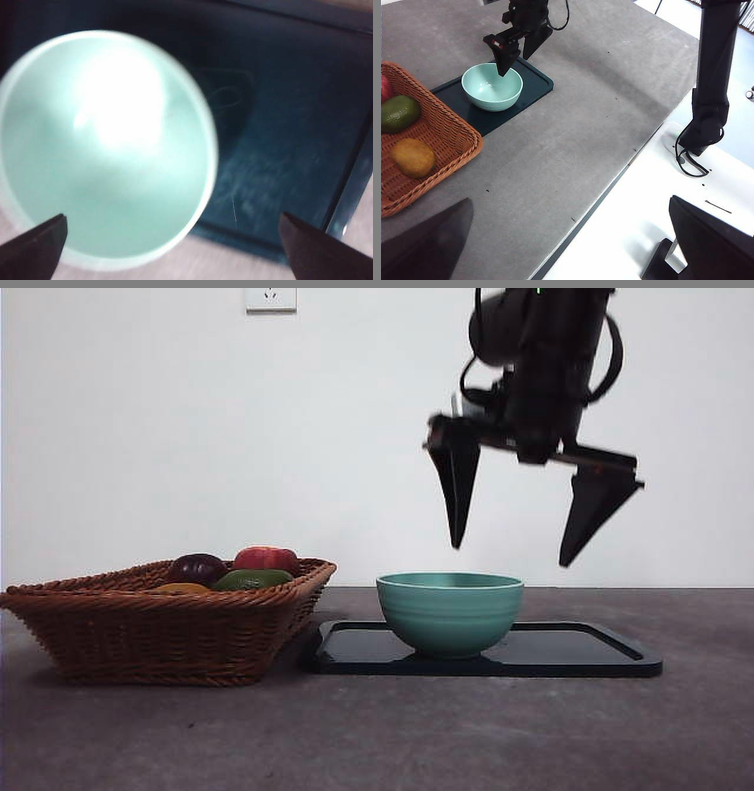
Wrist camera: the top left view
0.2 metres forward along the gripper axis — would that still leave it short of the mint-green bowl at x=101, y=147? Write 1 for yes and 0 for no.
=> 0
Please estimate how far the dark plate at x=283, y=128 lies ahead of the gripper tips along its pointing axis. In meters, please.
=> 0.07 metres
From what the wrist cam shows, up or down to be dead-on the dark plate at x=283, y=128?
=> up
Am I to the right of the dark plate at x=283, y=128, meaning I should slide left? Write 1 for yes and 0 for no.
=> 0
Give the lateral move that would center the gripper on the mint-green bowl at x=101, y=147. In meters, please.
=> 0.05 metres to the left
